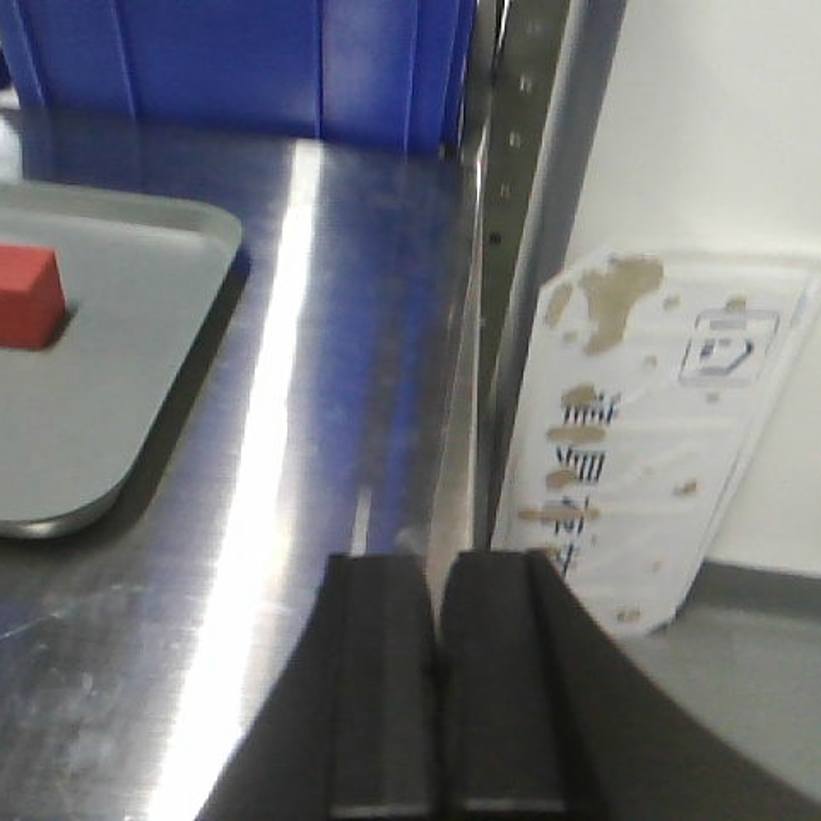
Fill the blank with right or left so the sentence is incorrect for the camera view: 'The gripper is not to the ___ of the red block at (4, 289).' Right.
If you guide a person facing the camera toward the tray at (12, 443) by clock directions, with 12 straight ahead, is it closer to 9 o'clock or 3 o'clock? 3 o'clock.
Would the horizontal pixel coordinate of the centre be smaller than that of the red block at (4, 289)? No.
